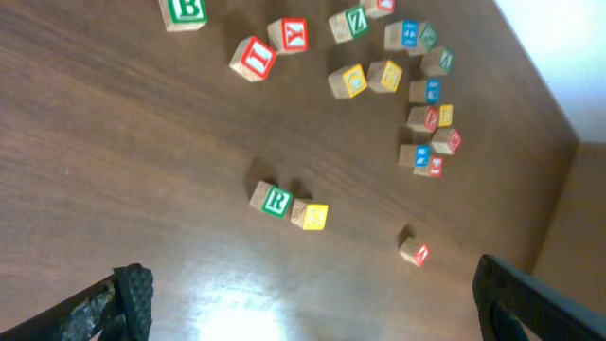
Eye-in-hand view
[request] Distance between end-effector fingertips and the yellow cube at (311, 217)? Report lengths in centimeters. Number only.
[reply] 27.0
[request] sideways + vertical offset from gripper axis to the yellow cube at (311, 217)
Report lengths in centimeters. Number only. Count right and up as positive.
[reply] 0.9, -13.7
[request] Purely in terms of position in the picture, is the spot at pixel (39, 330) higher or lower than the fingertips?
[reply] lower
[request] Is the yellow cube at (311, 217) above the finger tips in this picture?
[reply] yes
